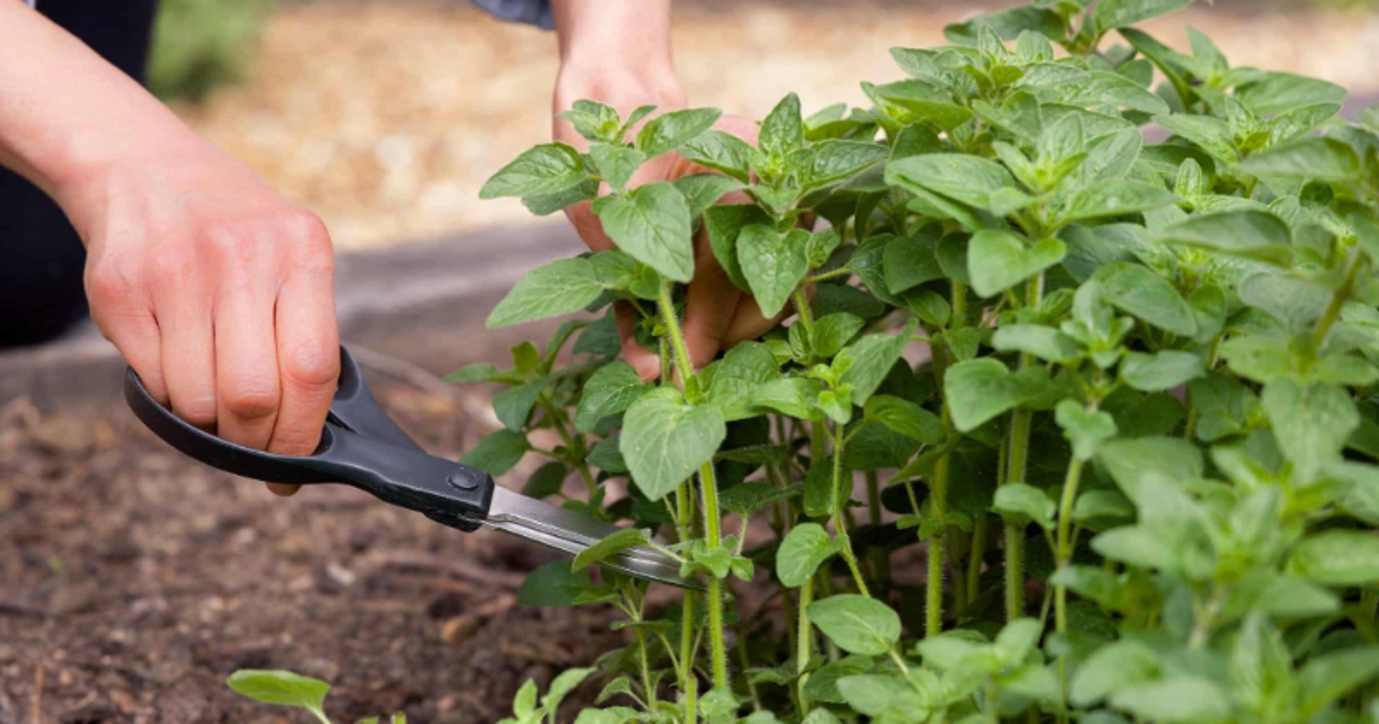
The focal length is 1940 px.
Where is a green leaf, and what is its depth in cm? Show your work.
Pixel: (1235, 235)
Edges: (1157, 231), (1290, 240)
Size in pixels = sqrt((1290 - 1157)^2 + (240 - 231)^2) = 133 px
Physical size: about 3.6 cm
Distance = focal length * physical size / size in pixels = 1940 * 3.6 / 133 = 52.5 cm
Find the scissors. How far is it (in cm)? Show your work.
Pixel: (399, 476)
Edges: (124, 388), (698, 585)
Size in pixels = sqrt((698 - 124)^2 + (585 - 388)^2) = 607 px
Physical size: about 20.3 cm
Distance = focal length * physical size / size in pixels = 1940 * 20.3 / 607 = 64.9 cm
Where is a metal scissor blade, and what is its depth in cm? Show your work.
Pixel: (576, 536)
Edges: (492, 504), (702, 585)
Size in pixels = sqrt((702 - 492)^2 + (585 - 504)^2) = 225 px
Physical size: about 7.7 cm
Distance = focal length * physical size / size in pixels = 1940 * 7.7 / 225 = 66.4 cm
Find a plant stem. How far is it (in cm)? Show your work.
Pixel: (1019, 478)
Edges: (1009, 619), (1036, 274)
Size in pixels = sqrt((1036 - 1009)^2 + (619 - 274)^2) = 346 px
Physical size: about 10.8 cm
Distance = focal length * physical size / size in pixels = 1940 * 10.8 / 346 = 60.6 cm
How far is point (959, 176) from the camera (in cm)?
56.6
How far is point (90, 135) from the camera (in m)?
0.683
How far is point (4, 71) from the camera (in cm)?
69.5
